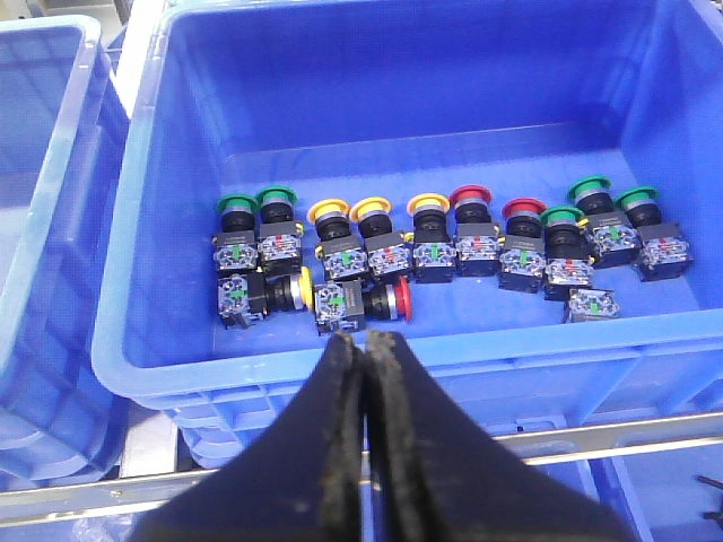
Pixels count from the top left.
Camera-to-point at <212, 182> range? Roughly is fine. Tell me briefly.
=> Looks like 509 millimeters.
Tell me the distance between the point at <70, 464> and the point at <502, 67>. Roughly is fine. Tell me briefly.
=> My estimate is 470 millimeters.
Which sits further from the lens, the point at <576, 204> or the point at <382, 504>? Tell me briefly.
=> The point at <576, 204> is the farther one.
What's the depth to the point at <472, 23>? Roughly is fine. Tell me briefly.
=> Close to 474 millimeters.
